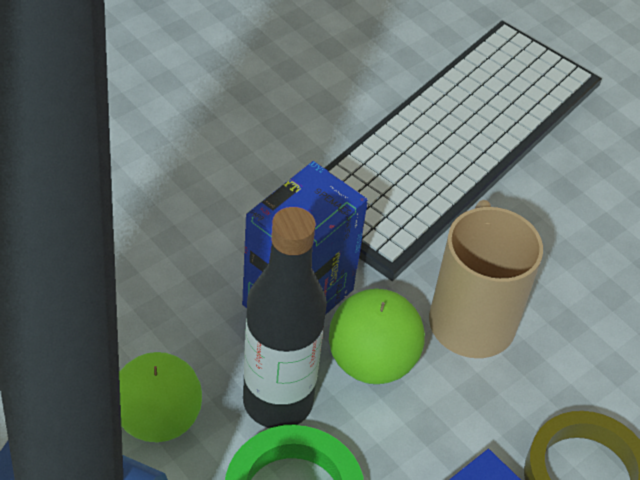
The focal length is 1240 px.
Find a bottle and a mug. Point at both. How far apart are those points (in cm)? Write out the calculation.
Bottle: pixel (284, 326), depth ≈ 91.5 cm
Mug: pixel (475, 299), depth ≈ 102.2 cm
Gap in the image plane ≈ 15.5 cm
Depth gap = 102.2 - 91.5 = 10.7 cm
Distance = √(gap in the image plane² + depth gap²) = √(15.5² + 10.7²) = 18.8 cm
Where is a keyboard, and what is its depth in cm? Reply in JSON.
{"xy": [456, 141], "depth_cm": 122.5}
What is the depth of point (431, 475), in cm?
100.9
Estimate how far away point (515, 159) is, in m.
1.222
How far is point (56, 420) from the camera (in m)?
0.665
